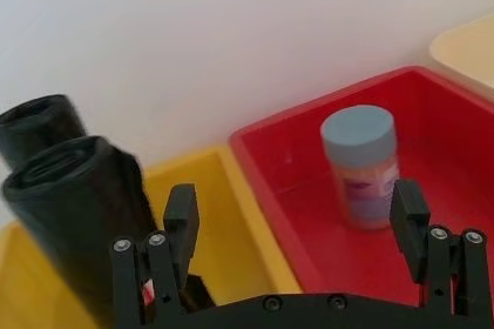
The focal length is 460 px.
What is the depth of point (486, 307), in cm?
12.5
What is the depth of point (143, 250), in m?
0.144
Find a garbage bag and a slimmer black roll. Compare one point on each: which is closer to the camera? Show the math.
Garbage bag: at (83, 220), depth: about 19.1 cm
Slimmer black roll: at (33, 122), depth: about 25.1 cm
Comparison: 19.1 < 25.1
Answer: garbage bag
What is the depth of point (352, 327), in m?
0.109
